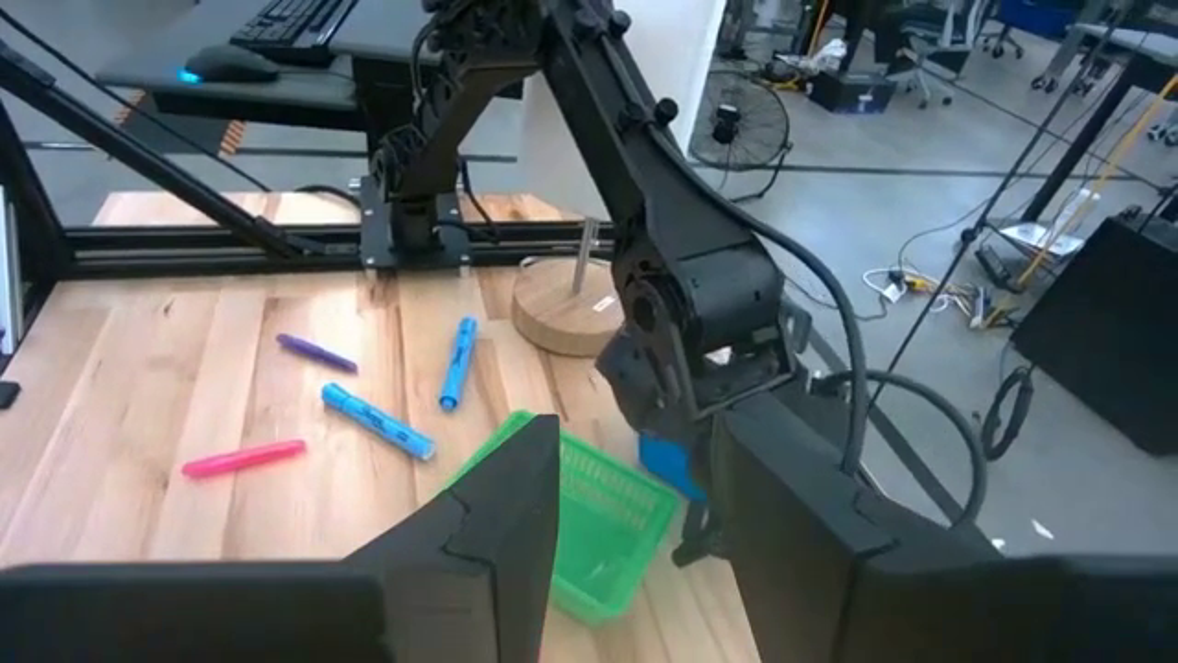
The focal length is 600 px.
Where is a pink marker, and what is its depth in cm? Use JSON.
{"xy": [230, 461], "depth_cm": 47.6}
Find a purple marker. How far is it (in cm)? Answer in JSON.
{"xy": [300, 347], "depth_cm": 58.4}
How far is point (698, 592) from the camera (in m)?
0.462
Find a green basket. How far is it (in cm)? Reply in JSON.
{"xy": [619, 507], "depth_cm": 48.6}
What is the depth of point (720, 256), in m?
0.297
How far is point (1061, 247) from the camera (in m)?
2.578
